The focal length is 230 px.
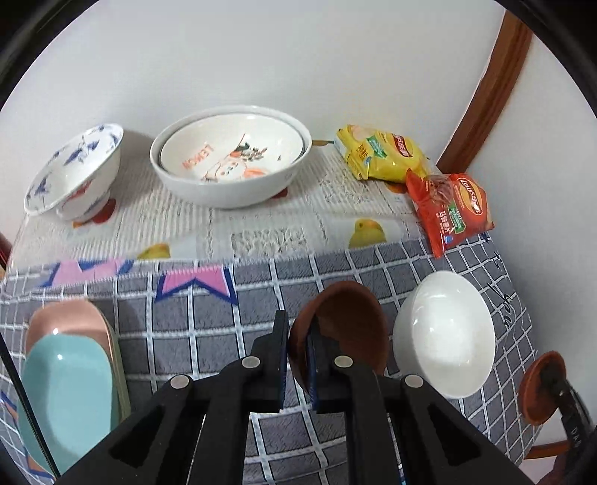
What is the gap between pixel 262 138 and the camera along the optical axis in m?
0.303

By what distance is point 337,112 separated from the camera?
34.3 cm

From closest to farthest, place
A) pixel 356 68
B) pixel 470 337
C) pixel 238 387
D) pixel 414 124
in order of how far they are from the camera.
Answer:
pixel 238 387 → pixel 470 337 → pixel 356 68 → pixel 414 124

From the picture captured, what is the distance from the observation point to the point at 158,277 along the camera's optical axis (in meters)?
0.195

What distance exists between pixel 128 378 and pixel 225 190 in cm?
19.9

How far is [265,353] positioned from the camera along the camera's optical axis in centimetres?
8.5

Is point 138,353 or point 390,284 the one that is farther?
point 390,284

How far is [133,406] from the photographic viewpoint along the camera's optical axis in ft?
0.438

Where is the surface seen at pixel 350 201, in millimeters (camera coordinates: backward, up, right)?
(-302, 80, 77)

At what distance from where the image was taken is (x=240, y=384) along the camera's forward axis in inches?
2.58

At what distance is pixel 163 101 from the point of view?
24.2cm

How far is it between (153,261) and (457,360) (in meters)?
0.330

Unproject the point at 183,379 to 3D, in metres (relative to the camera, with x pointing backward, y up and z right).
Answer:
(-0.065, -0.041, -0.038)

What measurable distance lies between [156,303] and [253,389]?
0.539 ft

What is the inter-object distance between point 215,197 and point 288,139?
0.141 meters

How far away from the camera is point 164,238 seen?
226 millimetres

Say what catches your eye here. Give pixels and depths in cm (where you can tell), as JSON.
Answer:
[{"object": "yellow snack bag", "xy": [380, 152], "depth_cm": 29.6}, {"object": "blue-patterned bowl", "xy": [74, 171]}, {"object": "small brown bowl", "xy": [346, 328], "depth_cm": 13.8}, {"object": "plain white bowl", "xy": [444, 332], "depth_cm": 19.7}, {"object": "red snack bag", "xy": [451, 209], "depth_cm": 25.8}]

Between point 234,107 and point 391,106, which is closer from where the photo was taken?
point 234,107
